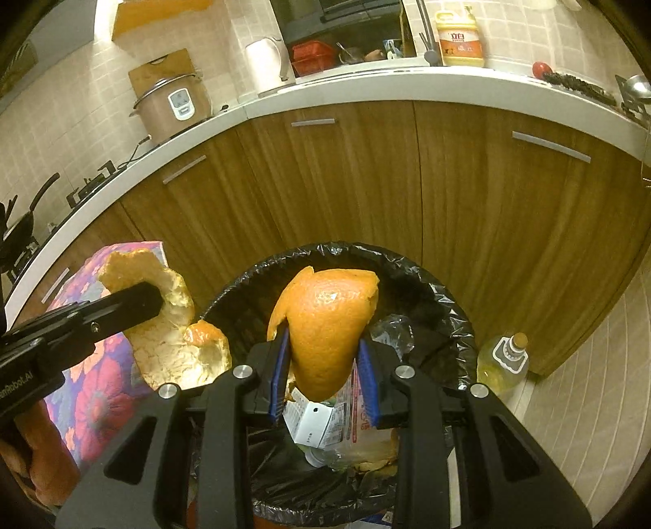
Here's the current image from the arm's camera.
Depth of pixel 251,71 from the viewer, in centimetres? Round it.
70 centimetres
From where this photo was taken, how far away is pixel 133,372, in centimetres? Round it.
16 centimetres
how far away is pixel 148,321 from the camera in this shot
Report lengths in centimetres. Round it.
10 centimetres
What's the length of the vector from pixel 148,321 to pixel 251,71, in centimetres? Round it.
99 centimetres
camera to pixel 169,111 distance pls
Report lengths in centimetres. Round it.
64 centimetres
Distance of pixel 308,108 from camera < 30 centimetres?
no
